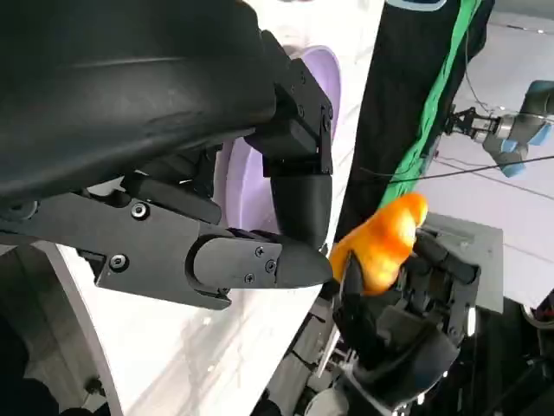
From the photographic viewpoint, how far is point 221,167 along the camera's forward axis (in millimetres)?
252

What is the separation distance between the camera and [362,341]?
0.253 m

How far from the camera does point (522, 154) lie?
107.8 cm

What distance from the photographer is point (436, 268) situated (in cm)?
27.8

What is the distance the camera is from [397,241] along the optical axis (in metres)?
0.254

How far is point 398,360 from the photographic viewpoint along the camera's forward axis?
0.237m

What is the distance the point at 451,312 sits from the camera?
0.815ft

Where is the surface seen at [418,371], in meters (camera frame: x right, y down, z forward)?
(0.093, 0.111, 0.230)

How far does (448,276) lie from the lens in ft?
0.891

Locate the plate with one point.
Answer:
(252,182)
